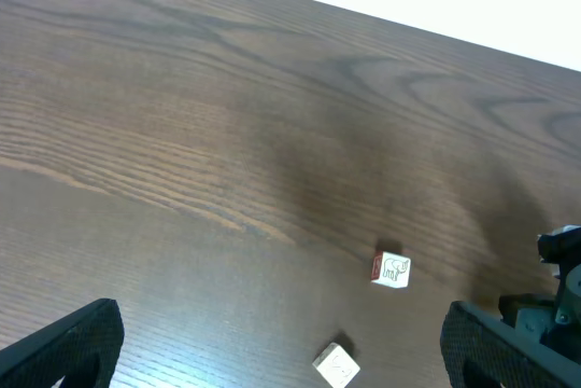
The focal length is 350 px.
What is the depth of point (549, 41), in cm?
47.5
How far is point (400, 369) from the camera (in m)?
0.360
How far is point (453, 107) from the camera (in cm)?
46.4
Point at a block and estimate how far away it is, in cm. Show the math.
Position in the image: (390, 264)
Opposite edges: (388, 285), (393, 254)
Size in pixels = √((393 - 388)² + (285 - 254)²) = 31 px
True size ≈ 3.2 cm
Distance from the camera = focal length · true size / size in pixels = 350 · 3.2 / 31 = 36.1 cm
